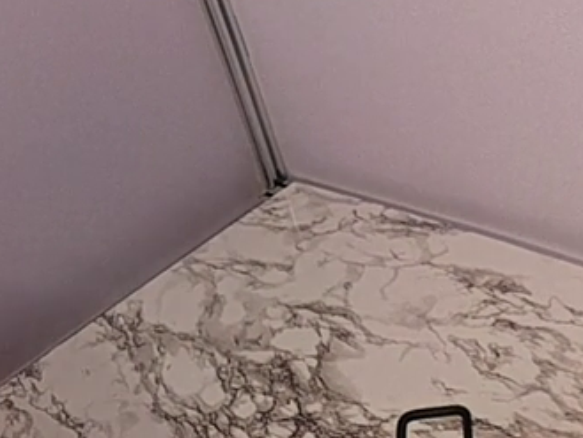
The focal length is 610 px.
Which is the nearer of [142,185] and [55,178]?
[55,178]

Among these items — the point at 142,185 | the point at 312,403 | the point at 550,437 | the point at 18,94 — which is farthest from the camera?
the point at 142,185

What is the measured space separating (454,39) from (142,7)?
1.410ft

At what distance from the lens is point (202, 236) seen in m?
0.95

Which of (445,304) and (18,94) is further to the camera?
(18,94)

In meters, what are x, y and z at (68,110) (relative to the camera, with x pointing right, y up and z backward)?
(-0.290, 0.147, -0.760)

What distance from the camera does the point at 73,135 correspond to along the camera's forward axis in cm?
77.2

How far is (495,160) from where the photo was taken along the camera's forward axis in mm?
656

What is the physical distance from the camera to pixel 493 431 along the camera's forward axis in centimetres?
46.1

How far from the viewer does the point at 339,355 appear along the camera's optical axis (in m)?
0.59

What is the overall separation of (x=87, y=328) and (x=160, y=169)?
260 mm

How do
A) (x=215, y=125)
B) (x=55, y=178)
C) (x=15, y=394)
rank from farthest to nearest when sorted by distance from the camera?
1. (x=215, y=125)
2. (x=55, y=178)
3. (x=15, y=394)

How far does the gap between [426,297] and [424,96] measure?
0.23 meters

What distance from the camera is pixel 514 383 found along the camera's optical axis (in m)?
0.50

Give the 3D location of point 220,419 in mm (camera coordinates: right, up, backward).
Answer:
(-65, -188, -552)

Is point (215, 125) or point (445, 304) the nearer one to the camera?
point (445, 304)

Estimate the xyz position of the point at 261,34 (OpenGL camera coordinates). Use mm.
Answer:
(-38, 264, -850)

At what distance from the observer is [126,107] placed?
81.5 cm

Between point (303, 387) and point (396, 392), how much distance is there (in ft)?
0.29

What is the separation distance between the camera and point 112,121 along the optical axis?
807mm

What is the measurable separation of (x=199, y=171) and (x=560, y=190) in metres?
0.53

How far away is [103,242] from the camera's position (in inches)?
32.84

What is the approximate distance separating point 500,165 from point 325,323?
0.26 metres
